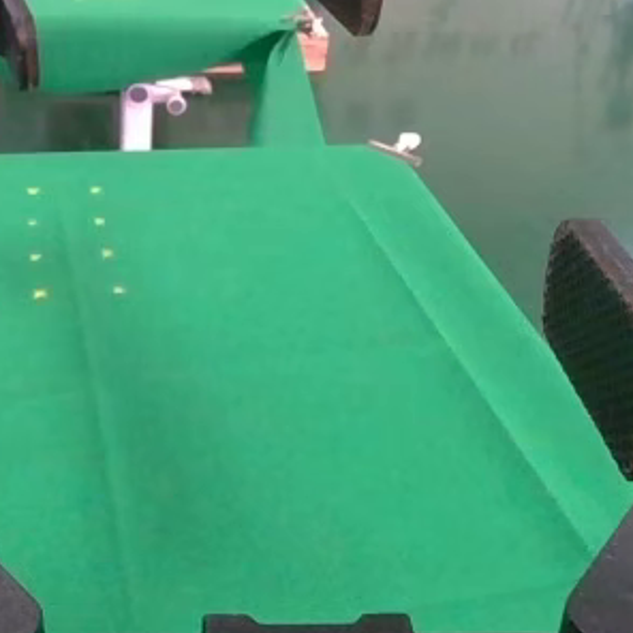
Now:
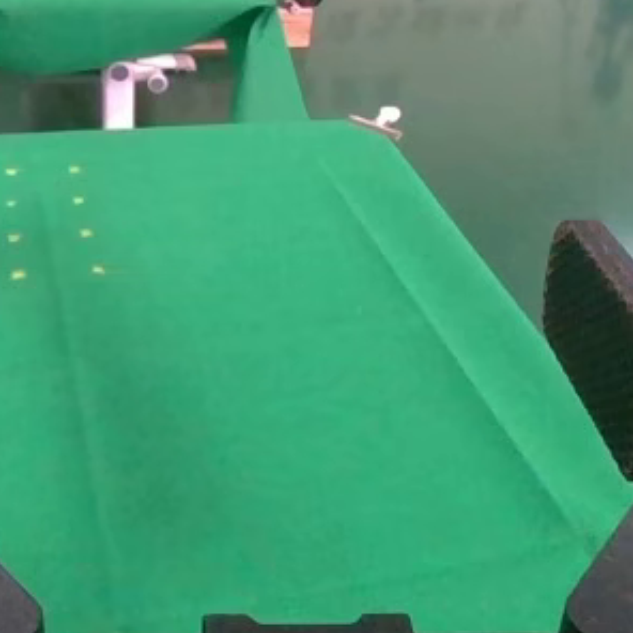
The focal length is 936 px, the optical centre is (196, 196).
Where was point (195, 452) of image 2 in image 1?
[215, 473]
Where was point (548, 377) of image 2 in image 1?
[568, 405]
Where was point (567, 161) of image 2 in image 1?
[582, 189]
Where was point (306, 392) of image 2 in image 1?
[326, 415]
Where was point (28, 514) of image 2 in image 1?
[48, 532]
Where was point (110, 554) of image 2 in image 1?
[129, 575]
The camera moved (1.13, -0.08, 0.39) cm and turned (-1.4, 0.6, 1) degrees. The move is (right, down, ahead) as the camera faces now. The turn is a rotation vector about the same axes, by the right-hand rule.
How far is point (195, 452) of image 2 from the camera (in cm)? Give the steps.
Same point in image 1: (215, 473)
Lens distortion: small
Without the rotation = (215, 473) rotated by (1.4, -0.6, -1) degrees = (210, 448)
Disparity in x = 210 - 195 = 15 px
Pixels from centre = 210 - 196 = 14 px
Depth = (focal length * move right - pixels from centre * move ahead) / disparity = (936 * 1.13 - 14 * 0.39) / 15 = (1057.68 - 5.46) / 15 = 1052.22 / 15 = 70.1 cm
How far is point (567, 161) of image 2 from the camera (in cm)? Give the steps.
Same point in image 1: (582, 189)
Lens distortion: small
Without the rotation = (582, 189) rotated by (1.4, -0.6, -1) degrees = (570, 160)
Disparity in x = 570 - 567 = 3 px, too small to triangulate
Depth by eye: about 227.3 cm
